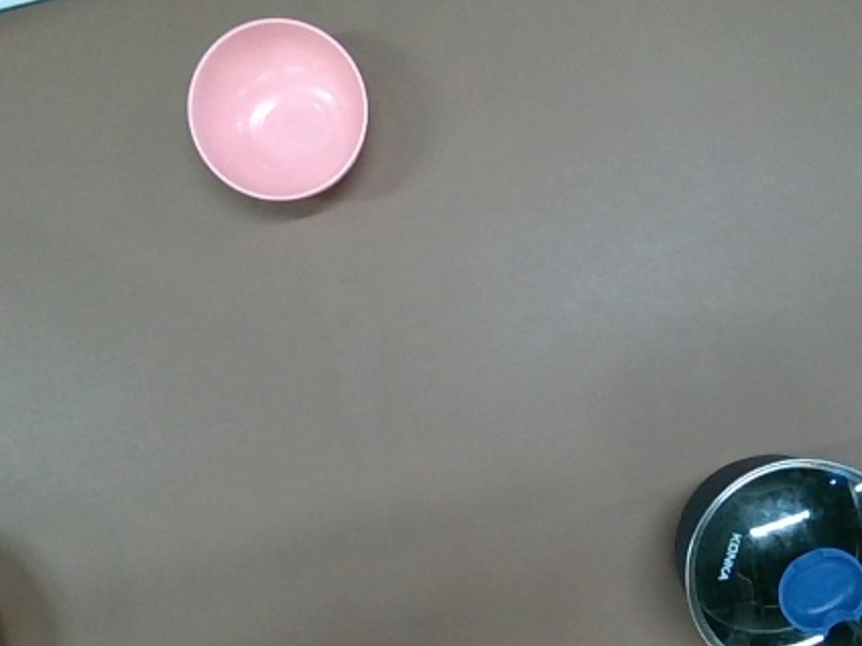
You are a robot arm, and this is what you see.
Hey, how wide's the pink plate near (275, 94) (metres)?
about 0.134 metres
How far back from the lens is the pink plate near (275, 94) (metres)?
about 0.619 metres
